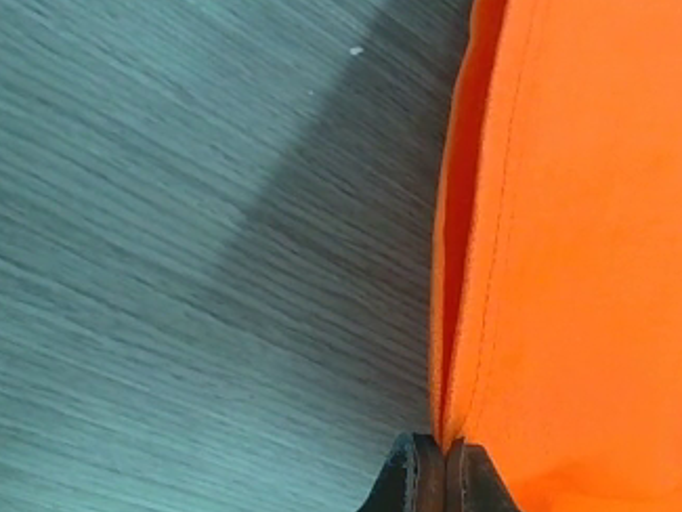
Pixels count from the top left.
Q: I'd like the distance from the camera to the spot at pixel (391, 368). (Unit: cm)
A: 26.0 cm
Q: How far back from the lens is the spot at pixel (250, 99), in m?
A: 0.238 m
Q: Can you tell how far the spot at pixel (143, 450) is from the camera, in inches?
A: 9.2 in
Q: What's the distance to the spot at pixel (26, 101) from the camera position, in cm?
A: 21.9 cm
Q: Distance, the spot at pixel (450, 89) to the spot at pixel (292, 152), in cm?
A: 5.4 cm
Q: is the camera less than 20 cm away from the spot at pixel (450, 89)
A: no
